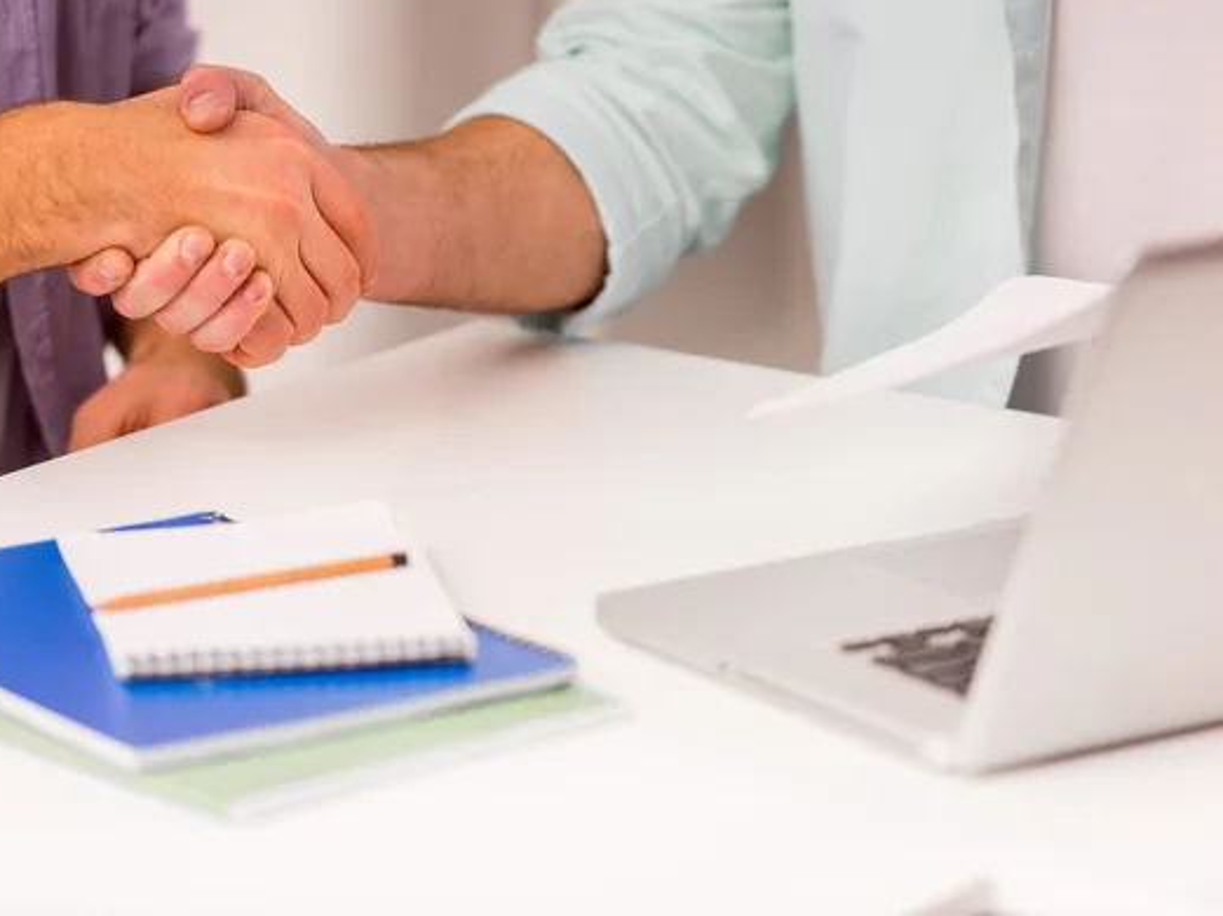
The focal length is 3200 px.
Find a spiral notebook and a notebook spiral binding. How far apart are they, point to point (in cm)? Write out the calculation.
Spiral notebook: pixel (266, 611), depth ≈ 126.7 cm
Notebook spiral binding: pixel (296, 658), depth ≈ 123.1 cm
Offset across the image ≈ 2.2 cm
Depth offset = 126.7 - 123.1 = 3.6 cm
Distance = sqrt(offset across the image^2 + depth offset^2) = sqrt(2.2^2 + 3.6^2) = 4.2 cm
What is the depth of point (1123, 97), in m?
1.850
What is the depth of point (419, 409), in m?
1.648
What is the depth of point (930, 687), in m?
1.217
